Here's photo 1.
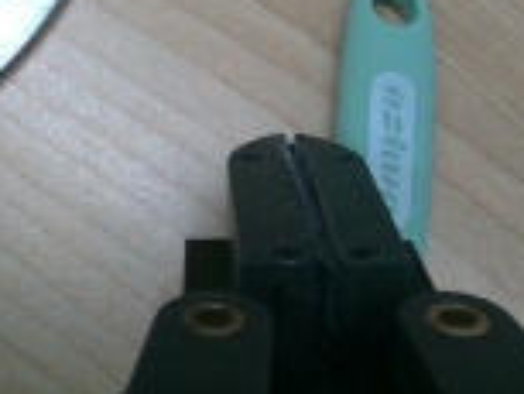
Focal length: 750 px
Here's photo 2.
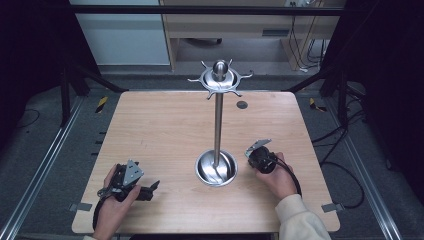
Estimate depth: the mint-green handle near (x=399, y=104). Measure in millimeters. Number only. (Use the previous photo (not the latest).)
116

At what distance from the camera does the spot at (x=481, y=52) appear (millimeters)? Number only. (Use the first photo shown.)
127

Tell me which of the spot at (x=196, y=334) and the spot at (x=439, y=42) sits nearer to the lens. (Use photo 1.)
spot at (x=196, y=334)

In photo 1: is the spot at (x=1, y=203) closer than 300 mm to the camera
yes

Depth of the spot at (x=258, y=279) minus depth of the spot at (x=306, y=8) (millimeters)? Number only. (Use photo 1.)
-49

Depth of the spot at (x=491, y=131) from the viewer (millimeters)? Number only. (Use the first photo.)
124

